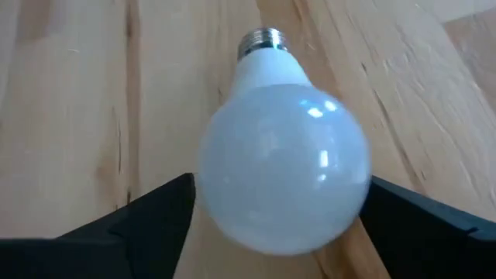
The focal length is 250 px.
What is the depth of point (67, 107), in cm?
14.9
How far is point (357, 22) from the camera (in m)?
0.131
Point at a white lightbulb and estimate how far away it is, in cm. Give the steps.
Pixel: (284, 171)
Edges: (249, 247), (317, 90)
Apparent size = sqrt((317 - 249)^2 + (247 - 90)^2) = 171 px
True size: about 5.2 cm
Distance from the camera = focal length * true size / apparent size = 250 * 5.2 / 171 = 7.6 cm
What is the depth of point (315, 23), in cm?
13.5
